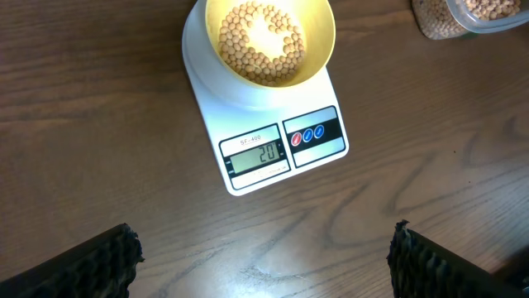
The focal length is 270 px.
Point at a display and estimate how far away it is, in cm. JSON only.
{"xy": [261, 154], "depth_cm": 29.1}
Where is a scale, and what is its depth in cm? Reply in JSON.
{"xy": [276, 129], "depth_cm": 29.4}
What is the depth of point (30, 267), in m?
0.252
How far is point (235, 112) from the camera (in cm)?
28.2
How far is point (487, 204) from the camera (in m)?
0.380
